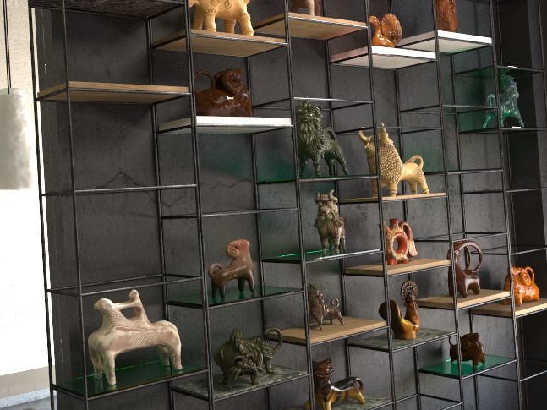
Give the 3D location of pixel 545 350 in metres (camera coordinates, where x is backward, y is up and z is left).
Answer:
(-4.50, -0.85, -1.60)

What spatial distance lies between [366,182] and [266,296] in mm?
1041

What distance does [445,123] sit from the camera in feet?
13.7

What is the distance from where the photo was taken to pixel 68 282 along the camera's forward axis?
8.76 feet

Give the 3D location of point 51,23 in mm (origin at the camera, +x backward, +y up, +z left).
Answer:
(-2654, 657, 804)

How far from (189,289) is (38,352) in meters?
0.64

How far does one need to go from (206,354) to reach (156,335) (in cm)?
20

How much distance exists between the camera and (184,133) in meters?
3.01

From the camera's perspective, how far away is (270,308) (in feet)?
10.8

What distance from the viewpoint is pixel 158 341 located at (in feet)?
8.75

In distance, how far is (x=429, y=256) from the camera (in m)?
4.04

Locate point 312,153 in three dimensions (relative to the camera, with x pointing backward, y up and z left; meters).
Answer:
(-3.21, 0.22, -0.17)

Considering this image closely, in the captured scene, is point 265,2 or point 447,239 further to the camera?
point 447,239

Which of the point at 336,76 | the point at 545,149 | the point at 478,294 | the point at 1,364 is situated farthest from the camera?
the point at 545,149

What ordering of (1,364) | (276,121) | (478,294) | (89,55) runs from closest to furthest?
(1,364) < (89,55) < (276,121) < (478,294)

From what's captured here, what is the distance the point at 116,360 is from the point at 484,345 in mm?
2359

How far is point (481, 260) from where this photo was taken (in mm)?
4014

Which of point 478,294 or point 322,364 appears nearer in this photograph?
point 322,364

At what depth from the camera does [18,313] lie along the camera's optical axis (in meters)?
2.61

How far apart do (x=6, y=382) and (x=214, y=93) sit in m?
1.29

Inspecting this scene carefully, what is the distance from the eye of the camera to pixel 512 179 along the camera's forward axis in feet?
15.0

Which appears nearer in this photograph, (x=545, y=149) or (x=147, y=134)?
(x=147, y=134)

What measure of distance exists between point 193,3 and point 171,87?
0.43m
